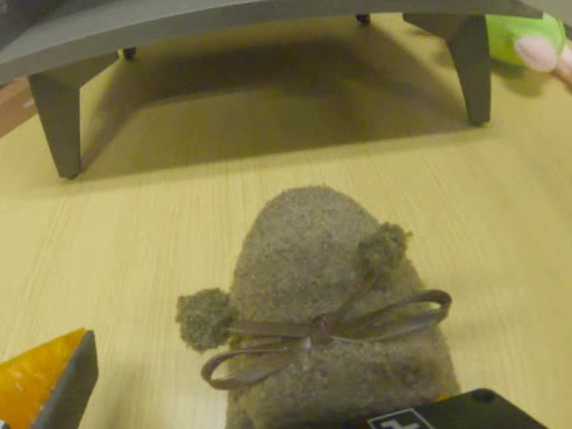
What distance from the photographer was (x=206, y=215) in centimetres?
23.3

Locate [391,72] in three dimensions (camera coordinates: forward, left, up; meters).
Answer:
(0.348, -0.113, 0.156)

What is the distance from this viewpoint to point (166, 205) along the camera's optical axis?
24.1 centimetres

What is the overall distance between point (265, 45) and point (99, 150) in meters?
0.246

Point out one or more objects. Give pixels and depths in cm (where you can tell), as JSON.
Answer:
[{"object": "toy", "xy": [537, 45]}, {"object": "floor", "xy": [181, 197], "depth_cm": 24.6}, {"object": "slipper", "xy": [316, 312]}]

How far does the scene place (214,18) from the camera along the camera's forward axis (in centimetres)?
16.9

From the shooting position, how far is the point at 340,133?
0.932ft

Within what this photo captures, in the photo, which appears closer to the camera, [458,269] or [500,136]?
[458,269]

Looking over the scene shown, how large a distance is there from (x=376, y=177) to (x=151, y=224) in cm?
15.0

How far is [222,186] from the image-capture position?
0.250 m

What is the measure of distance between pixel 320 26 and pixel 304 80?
0.547 feet

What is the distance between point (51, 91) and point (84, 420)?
0.764 ft

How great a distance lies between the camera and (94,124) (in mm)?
322

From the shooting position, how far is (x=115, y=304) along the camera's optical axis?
190 millimetres

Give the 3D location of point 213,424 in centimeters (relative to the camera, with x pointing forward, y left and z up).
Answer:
(14.4, 2.5, -10.8)

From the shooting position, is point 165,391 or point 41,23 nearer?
point 165,391

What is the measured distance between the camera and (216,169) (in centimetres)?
26.4
